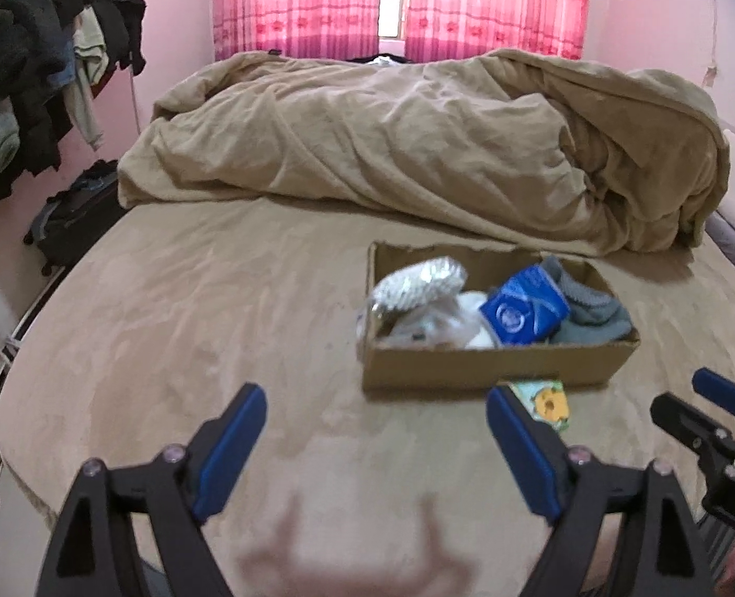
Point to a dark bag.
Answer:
(72, 218)

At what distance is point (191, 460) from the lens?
0.231 ft

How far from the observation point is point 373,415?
0.24m

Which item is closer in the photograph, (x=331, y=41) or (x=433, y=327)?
(x=433, y=327)

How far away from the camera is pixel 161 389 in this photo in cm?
24.5

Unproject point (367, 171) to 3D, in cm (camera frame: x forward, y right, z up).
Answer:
(43.3, 0.0, 18.1)

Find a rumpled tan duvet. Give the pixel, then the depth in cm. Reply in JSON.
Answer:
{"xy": [428, 140], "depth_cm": 40.4}

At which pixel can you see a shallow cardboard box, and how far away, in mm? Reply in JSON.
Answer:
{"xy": [490, 367], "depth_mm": 227}

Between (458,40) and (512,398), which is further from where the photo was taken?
(458,40)

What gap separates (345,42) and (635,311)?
2686mm

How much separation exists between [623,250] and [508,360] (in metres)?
0.50

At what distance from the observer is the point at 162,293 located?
0.33 meters

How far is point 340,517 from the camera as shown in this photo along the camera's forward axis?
0.19 meters

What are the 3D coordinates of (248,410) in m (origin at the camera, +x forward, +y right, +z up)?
(0.100, -0.041, -0.038)

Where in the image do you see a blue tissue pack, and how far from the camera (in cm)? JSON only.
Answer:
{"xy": [524, 310], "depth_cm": 25.9}

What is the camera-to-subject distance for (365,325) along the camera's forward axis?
0.26 metres

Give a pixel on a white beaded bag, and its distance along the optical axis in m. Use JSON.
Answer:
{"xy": [418, 284], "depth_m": 0.246}

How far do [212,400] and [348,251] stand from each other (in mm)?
243

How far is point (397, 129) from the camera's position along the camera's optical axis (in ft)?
1.35

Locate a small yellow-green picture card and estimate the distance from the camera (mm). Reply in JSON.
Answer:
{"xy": [545, 404], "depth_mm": 223}

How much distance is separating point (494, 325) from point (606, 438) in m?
0.17

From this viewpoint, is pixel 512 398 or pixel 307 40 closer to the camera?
pixel 512 398

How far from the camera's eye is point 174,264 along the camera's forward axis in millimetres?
372
